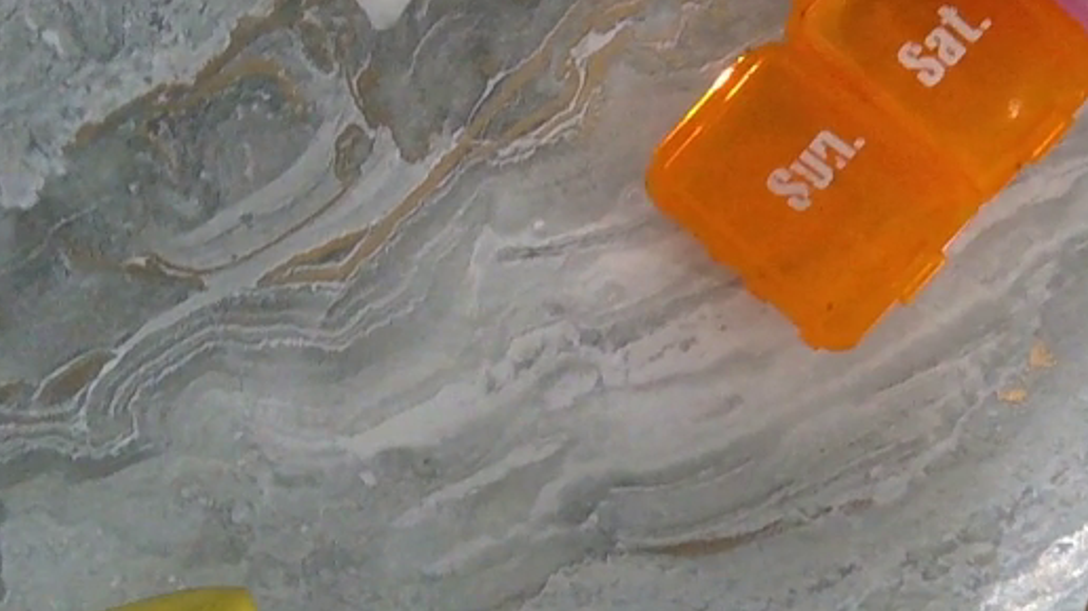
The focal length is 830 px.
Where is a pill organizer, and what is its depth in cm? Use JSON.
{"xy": [937, 60], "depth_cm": 11.5}
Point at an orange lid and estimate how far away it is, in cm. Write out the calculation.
Pixel: (836, 209)
Opposite edges: (707, 95), (917, 287)
Size in pixels = √((917 - 707)² + (287 - 95)²) = 285 px
Real size ≈ 4.0 cm
Depth = focal length × real size / size in pixels = 830 × 4.0 / 285 = 11.6 cm
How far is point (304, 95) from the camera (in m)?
0.144
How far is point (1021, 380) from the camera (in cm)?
13.6
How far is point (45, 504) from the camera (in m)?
0.148
